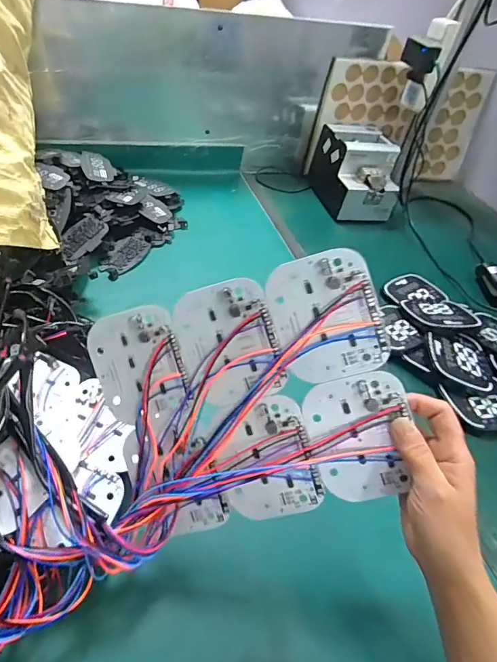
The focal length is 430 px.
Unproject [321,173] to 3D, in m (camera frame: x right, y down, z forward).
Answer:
(0.159, -0.362, 0.959)

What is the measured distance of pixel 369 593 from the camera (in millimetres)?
438

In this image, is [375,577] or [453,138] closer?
[375,577]

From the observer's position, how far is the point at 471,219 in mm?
1043

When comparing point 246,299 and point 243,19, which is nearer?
point 246,299

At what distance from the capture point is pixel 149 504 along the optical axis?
0.39 metres

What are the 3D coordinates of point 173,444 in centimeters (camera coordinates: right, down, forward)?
(-7.0, 9.8, 39.6)

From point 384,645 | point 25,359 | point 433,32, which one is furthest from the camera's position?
point 433,32

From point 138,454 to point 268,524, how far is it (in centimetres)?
15.2

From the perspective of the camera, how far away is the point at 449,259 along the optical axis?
0.88 metres

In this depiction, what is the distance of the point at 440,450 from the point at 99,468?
29.9 cm

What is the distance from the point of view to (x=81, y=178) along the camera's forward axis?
29.37 inches

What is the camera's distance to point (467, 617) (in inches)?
14.06

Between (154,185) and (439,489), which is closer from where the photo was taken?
(439,489)

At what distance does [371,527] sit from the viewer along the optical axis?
0.46m

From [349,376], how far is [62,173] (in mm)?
634

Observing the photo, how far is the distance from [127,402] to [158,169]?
2.309 feet

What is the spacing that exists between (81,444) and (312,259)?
287 millimetres

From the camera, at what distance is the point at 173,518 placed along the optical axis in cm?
40.7

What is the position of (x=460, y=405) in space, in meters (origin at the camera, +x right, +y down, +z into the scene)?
(0.273, 0.090, 0.636)

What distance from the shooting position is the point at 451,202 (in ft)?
3.55

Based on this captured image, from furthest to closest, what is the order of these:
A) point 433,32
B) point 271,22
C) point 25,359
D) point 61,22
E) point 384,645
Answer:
point 271,22
point 61,22
point 433,32
point 384,645
point 25,359

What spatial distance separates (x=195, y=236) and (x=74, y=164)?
0.897 feet
